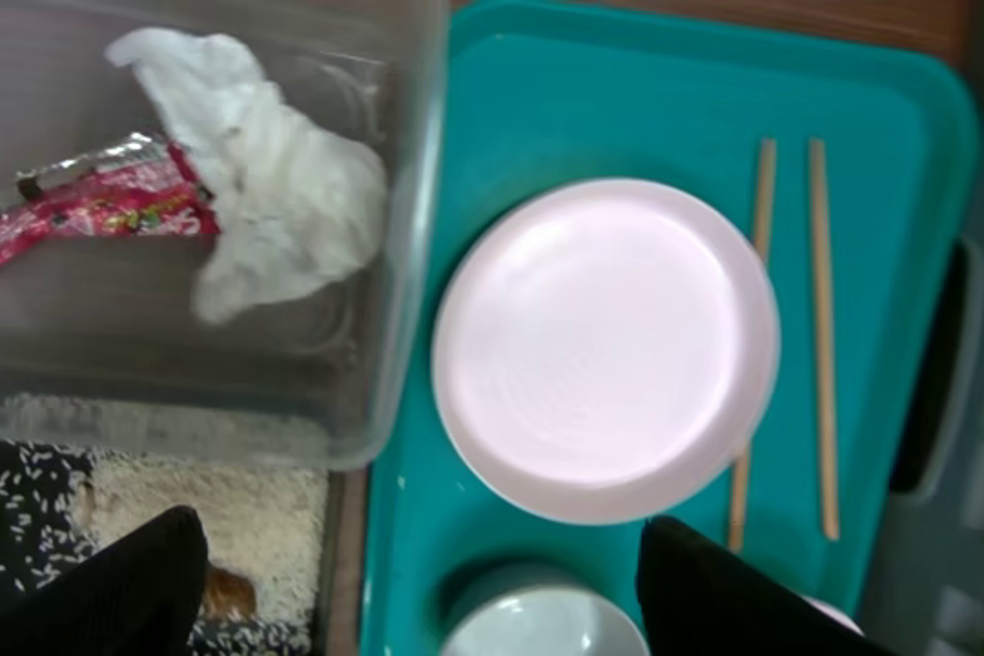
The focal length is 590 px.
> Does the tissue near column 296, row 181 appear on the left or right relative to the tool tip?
Left
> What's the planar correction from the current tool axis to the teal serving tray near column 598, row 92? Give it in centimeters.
Right 8.9 cm, up 4.9 cm
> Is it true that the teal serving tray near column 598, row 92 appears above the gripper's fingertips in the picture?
Yes
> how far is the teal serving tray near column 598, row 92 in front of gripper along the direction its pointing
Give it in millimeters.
255 mm
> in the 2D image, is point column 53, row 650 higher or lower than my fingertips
Lower
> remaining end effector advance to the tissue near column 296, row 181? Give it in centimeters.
19.9 cm
